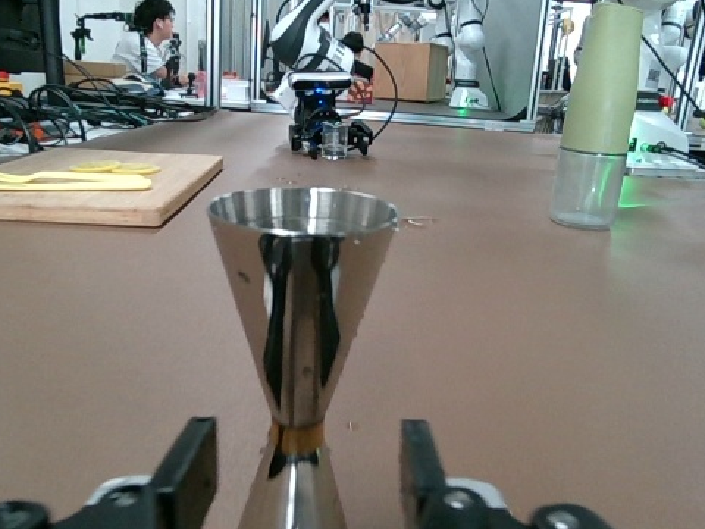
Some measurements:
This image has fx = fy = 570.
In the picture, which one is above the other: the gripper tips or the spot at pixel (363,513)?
the gripper tips

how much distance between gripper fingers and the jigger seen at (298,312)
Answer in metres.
0.065

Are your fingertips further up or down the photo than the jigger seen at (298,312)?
down

